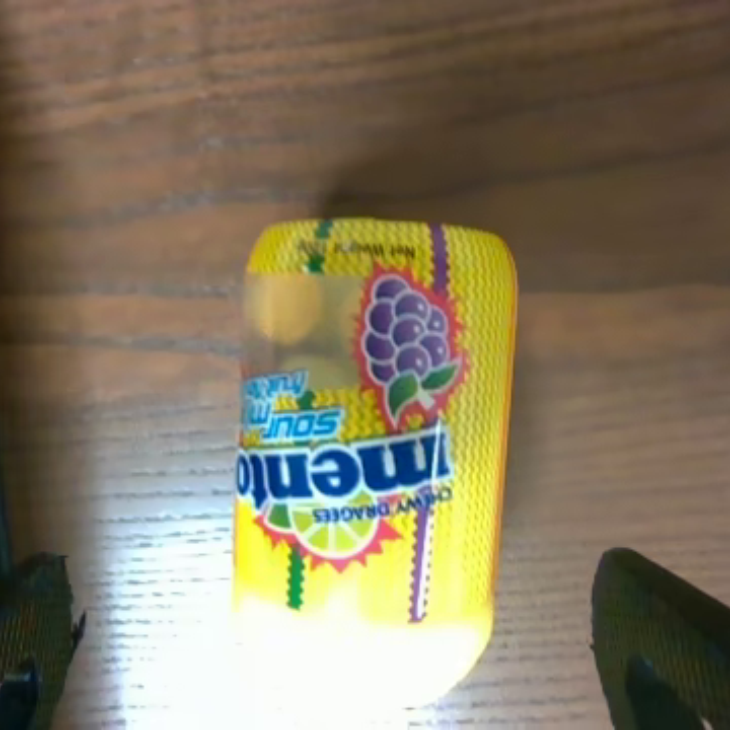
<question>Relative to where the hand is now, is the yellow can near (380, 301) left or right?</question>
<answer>Right.</answer>
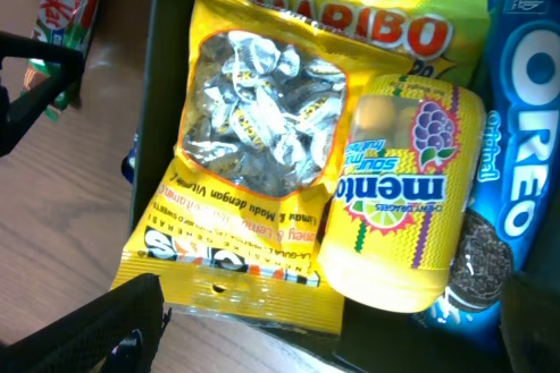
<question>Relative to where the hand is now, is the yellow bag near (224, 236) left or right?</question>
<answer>Left.</answer>
